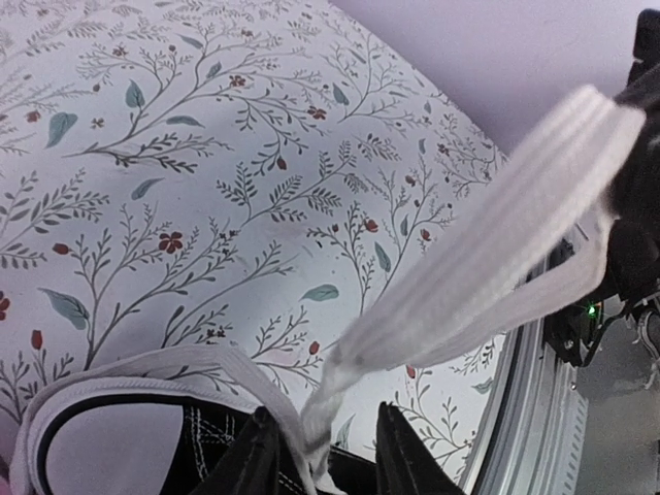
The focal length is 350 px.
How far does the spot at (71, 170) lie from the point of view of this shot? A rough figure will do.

7 inches.

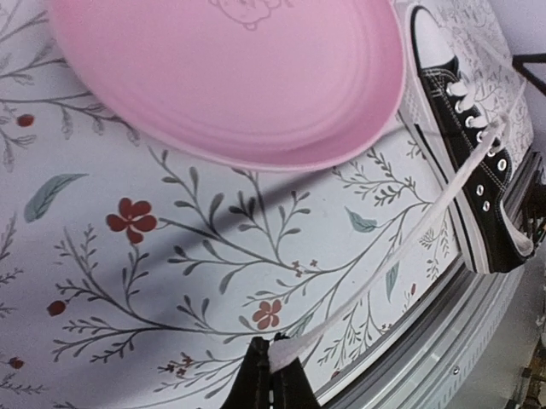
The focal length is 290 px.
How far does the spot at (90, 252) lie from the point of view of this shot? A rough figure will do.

4 inches.

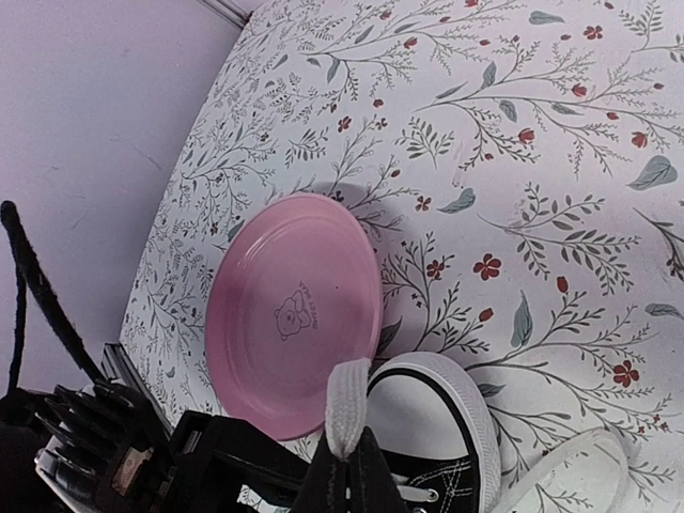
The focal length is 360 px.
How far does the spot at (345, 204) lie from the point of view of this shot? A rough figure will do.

12 inches.

